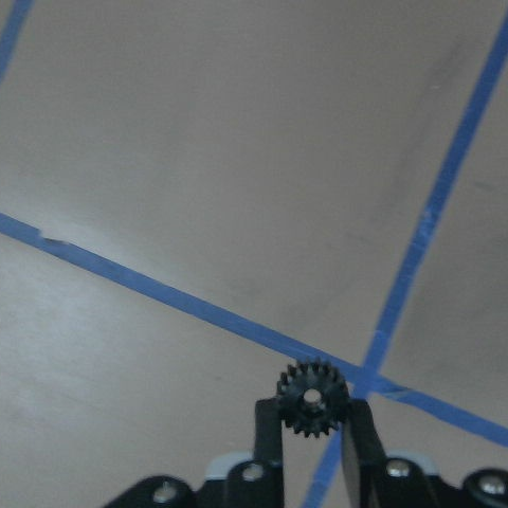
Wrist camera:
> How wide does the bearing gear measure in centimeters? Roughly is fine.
2 centimetres.
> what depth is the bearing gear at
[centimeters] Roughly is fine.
15 centimetres.
